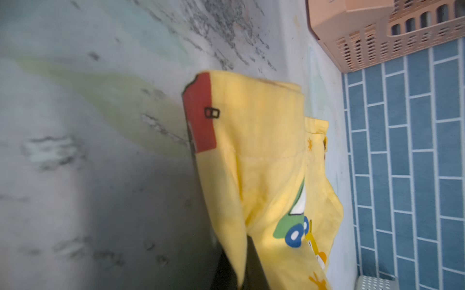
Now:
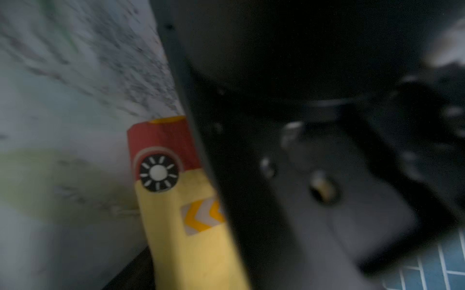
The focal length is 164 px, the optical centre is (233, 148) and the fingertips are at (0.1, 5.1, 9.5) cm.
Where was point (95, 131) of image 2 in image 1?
[168, 63]
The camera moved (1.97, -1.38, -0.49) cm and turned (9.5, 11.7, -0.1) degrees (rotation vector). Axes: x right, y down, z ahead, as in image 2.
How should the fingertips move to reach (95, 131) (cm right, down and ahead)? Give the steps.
In image 1: (168, 63)
Lens distortion: small, but non-square pixels can throw off triangulation
Depth ≈ 8.0 cm
Right of the camera = (x − centre x) × depth / focal length = (95 − 233) × 8.0 / 164 = -6.7 cm
Down from the camera = (y − centre y) × depth / focal length = (131 − 148) × 8.0 / 164 = -0.8 cm
From the fingertips = (right, down, depth) − fingertips = (-6.7, -0.8, 8.0) − (0.1, 5.1, 9.5) = (-6.8, -5.9, -1.5) cm
Between the fingers? no
